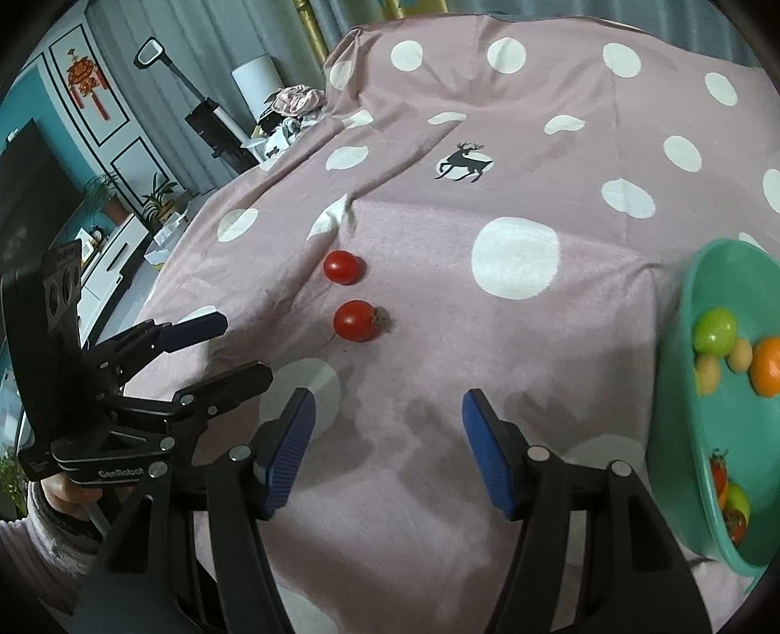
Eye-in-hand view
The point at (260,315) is 2.6 cm above the table.
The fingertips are 5.6 cm off the table.
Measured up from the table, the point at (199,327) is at 6.3 cm.
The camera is 18.0 cm above the table.
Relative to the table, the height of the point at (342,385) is 0.0 cm.
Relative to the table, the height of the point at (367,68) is 9.9 cm.
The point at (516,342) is 0.0 cm above the table.
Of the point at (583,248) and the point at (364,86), the point at (364,86) is higher.
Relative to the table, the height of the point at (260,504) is 11.5 cm.
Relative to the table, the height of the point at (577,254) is 2.0 cm.
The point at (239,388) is 7.6 cm above the table.
